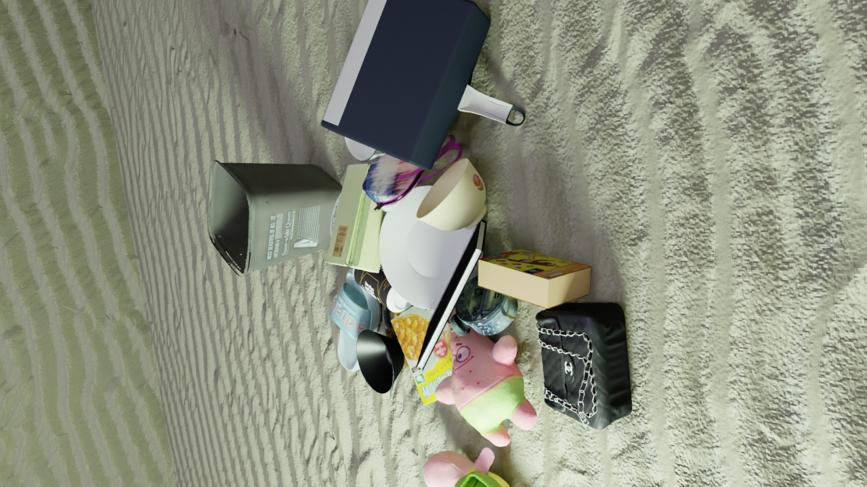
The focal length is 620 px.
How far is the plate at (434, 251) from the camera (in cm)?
104.9
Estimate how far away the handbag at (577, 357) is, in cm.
81.7
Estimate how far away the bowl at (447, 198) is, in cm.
95.4
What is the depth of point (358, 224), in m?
1.071
